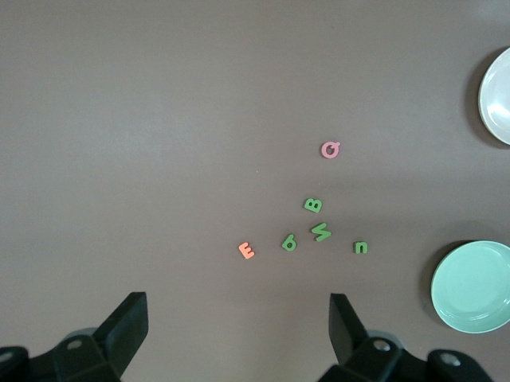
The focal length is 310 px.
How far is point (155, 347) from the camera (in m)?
0.658
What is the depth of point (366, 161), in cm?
61.7
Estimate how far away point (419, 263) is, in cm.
64.5
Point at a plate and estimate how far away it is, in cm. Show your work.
Pixel: (470, 290)
Opposite edges: (470, 243), (470, 333)
Size in the image = 333 - 243 = 90 px
Real size ~ 19.0 cm
Distance = focal length * real size / size in the image = 310 * 19.0 / 90 = 65.4 cm
